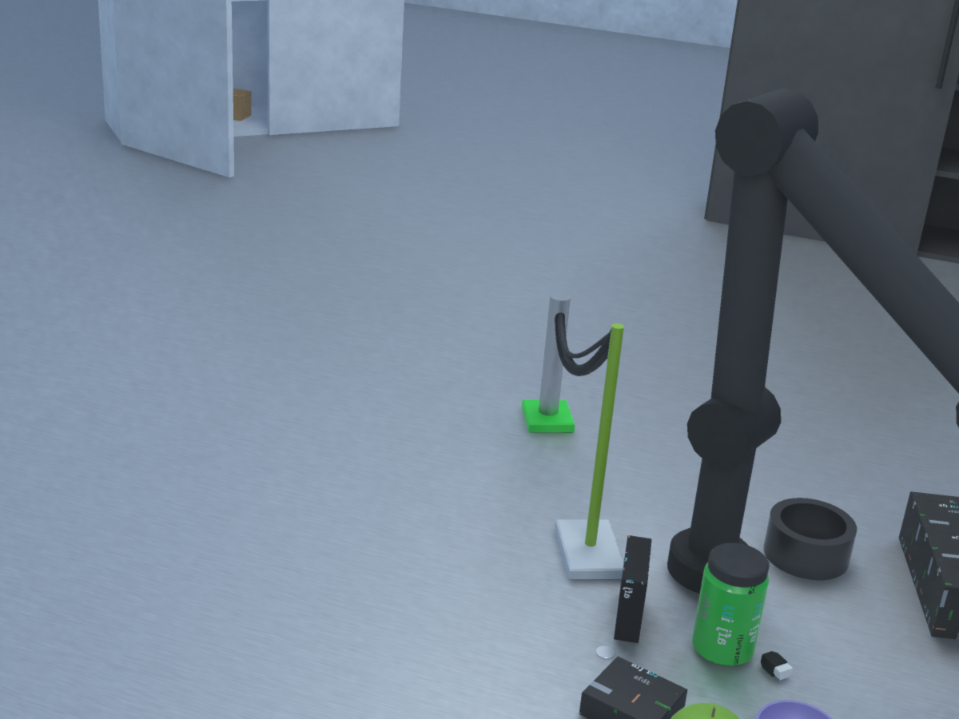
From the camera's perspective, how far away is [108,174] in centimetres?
256.6

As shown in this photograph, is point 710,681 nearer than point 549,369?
Yes

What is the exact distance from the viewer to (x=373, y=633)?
1.345 meters

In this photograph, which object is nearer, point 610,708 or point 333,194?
point 610,708

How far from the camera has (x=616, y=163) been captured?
2860 mm

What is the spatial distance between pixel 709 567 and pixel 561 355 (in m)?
0.426

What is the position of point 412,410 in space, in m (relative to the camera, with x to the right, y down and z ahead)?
(-0.092, 0.070, 1.781)

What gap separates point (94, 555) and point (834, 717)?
801 mm

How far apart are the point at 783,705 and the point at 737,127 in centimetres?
56.1

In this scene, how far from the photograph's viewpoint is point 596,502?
1461 millimetres

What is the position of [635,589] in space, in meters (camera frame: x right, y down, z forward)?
(0.160, 0.235, 1.330)

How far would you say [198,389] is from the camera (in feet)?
5.883

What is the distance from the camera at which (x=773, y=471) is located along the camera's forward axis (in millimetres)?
1698

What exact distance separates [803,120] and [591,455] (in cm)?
60.1

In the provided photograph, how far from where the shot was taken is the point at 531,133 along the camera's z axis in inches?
118.94

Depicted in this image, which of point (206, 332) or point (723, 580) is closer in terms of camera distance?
point (723, 580)

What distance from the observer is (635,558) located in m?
1.363
